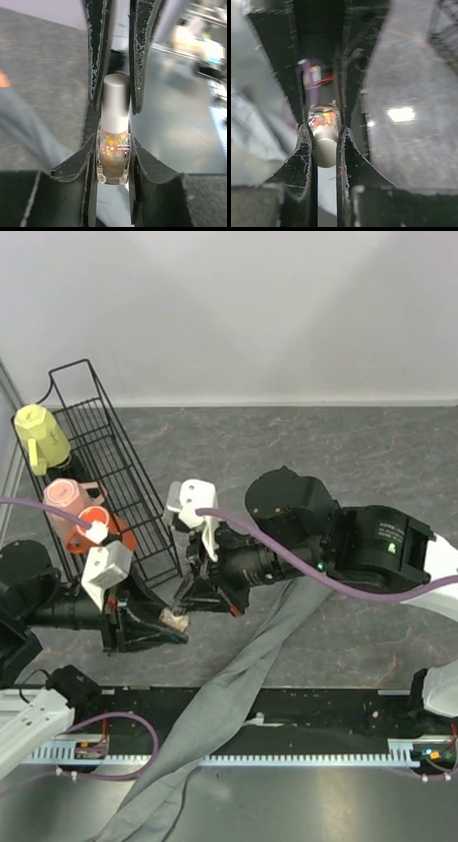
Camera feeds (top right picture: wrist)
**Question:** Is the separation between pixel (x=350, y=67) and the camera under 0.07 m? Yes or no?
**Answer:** No

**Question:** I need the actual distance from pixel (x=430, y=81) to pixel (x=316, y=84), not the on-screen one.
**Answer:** 0.223 m

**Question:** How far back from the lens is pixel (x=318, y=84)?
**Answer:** 0.560 m

